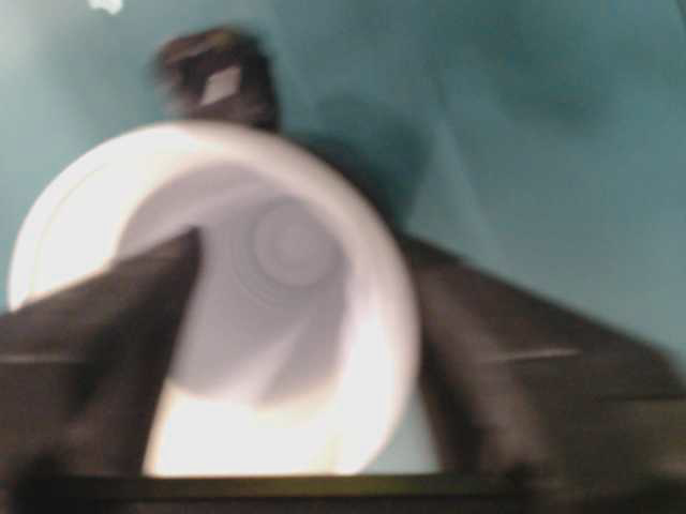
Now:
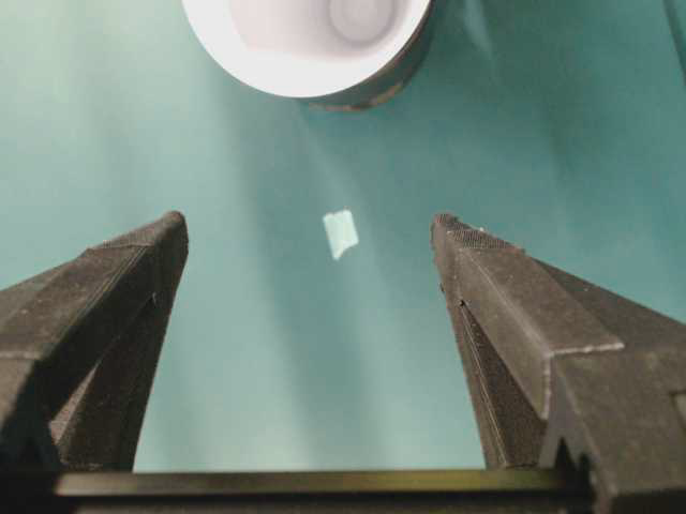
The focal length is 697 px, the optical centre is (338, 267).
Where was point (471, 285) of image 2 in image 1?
moved
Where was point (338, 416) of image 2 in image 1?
out of view
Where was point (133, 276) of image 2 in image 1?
on the gripper
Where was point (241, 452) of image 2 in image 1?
out of view
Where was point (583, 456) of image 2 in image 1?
on the gripper
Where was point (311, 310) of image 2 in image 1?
out of view
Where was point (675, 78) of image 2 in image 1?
out of view
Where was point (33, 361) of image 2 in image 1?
on the gripper
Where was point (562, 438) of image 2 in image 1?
on the gripper
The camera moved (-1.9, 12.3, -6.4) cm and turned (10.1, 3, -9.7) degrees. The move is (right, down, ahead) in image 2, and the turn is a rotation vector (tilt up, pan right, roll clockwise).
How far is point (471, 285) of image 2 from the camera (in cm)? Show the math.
Match in image 1: it moved, so can't triangulate
Depth by eye ≈ 12.1 cm
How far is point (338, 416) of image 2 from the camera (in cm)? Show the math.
Match in image 1: out of view, so can't triangulate
Depth by eye ≈ 30.5 cm
